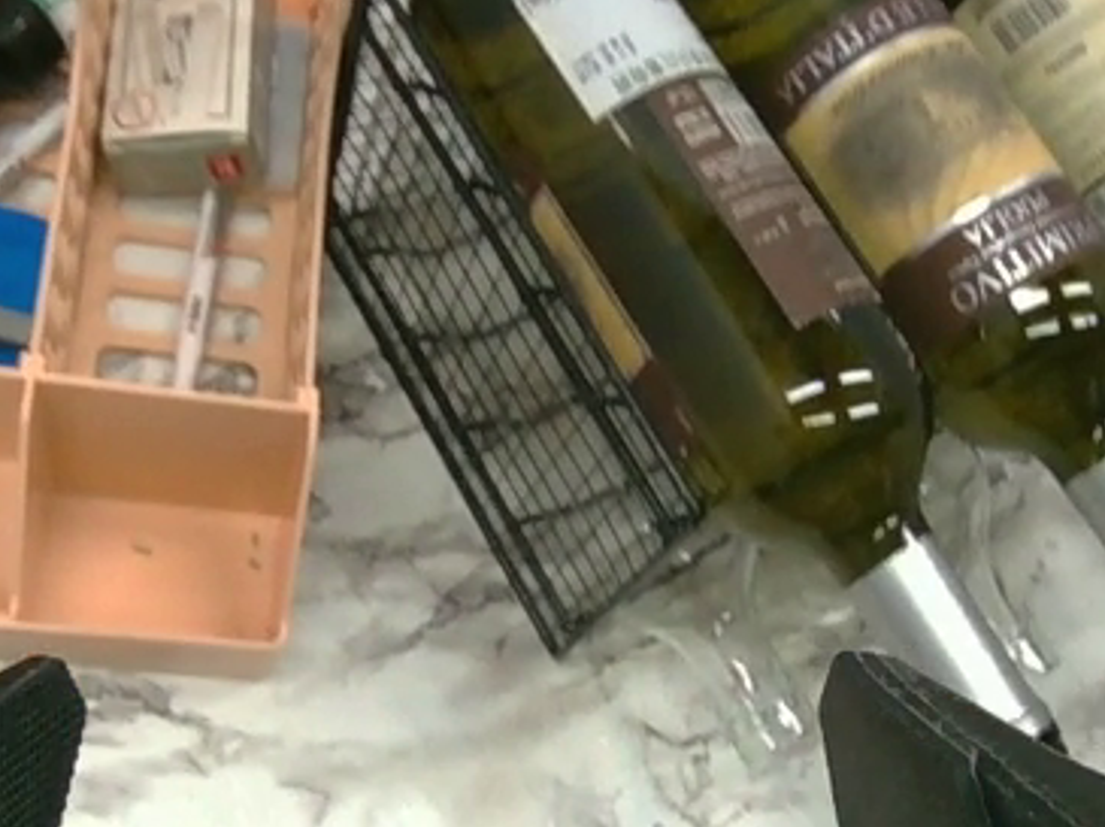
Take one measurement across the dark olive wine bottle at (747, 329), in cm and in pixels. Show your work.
Actual size ≈ 6.0 cm
Edges: (670, 380), (853, 261)
Apparent size = √((853 - 670)² + (380 - 261)²) = 218 px
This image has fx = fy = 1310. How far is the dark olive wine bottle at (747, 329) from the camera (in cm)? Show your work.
Depth = focal length · actual size / apparent size = 1310 · 6.0 / 218 = 36.1 cm
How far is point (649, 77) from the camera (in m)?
0.357
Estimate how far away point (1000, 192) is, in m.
0.380
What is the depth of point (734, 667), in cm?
50.1
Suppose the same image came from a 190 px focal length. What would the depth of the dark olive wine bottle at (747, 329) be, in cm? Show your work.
Depth = focal length · actual size / apparent size = 190 · 6.0 / 218 = 5.2 cm
